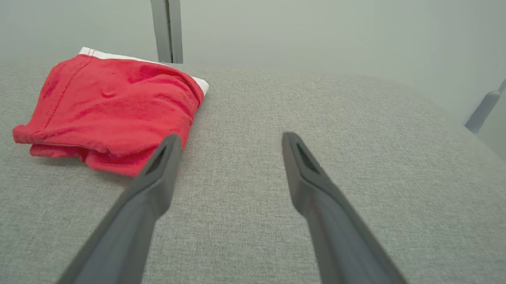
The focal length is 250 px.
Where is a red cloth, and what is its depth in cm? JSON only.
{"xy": [116, 102], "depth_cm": 24.8}
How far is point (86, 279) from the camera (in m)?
0.056
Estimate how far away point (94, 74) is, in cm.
27.7
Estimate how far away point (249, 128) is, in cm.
29.2
